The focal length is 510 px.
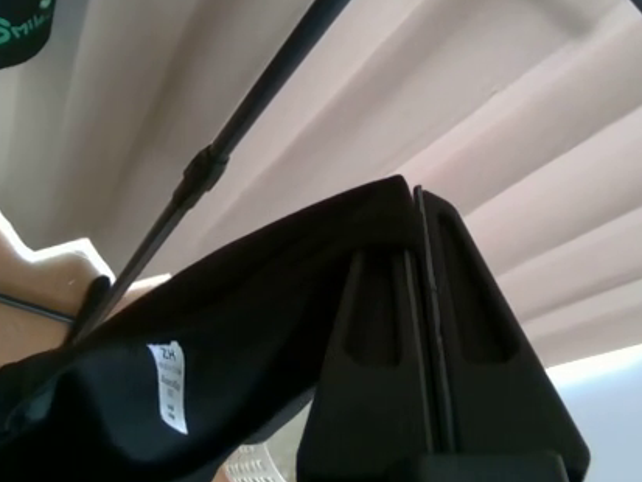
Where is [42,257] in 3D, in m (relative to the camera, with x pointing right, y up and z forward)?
(-0.592, -0.034, 1.139)

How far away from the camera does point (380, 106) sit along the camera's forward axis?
0.751 meters

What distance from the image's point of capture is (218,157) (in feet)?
1.703

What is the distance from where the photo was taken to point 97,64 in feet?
2.435

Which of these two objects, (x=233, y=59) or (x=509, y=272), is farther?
(x=509, y=272)

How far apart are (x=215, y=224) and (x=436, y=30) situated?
2.176 feet

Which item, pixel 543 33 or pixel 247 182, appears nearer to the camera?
pixel 543 33

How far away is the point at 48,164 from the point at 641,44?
0.978 meters

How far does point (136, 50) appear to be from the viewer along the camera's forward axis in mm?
709

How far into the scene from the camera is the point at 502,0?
0.566 metres

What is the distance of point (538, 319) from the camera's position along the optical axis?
1.141 meters

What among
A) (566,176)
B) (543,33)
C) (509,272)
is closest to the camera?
(543,33)

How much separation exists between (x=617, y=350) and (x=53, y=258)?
126.6cm

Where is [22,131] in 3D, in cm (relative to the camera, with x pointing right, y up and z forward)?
(-50.5, 18.7, 90.1)

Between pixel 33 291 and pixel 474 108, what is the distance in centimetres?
95.1

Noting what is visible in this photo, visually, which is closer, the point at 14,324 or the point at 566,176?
the point at 566,176

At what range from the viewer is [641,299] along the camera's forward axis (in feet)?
3.246

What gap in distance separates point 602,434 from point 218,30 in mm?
1050

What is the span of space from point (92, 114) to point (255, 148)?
0.851 feet

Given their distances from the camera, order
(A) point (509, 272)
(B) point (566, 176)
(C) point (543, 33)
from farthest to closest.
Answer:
(A) point (509, 272)
(B) point (566, 176)
(C) point (543, 33)

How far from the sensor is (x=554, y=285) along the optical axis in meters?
1.026

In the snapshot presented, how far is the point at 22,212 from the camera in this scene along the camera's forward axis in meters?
1.124

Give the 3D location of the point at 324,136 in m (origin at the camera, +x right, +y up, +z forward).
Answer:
(0.007, 0.172, 0.827)
